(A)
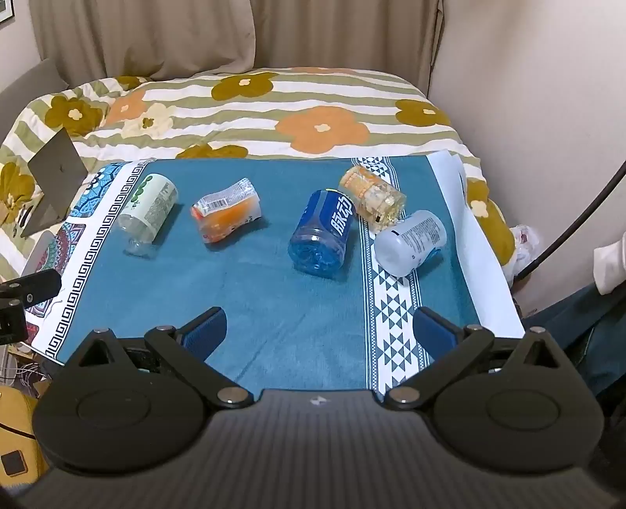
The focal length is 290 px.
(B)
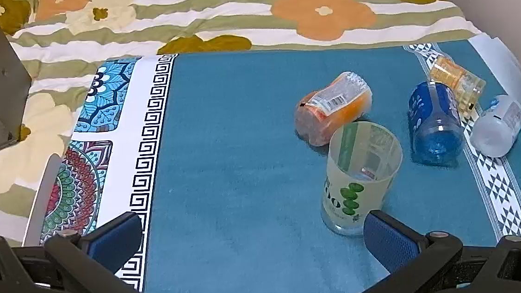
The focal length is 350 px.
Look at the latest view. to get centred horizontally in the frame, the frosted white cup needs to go left.
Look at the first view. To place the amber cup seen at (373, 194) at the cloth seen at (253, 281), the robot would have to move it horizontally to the left in the image.
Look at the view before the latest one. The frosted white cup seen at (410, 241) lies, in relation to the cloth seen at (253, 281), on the right side of it in the image.
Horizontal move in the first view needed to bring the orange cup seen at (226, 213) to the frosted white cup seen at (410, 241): right.
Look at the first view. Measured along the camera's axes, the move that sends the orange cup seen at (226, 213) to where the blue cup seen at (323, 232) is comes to 12 centimetres to the right, 2 centimetres down and 3 centimetres back.
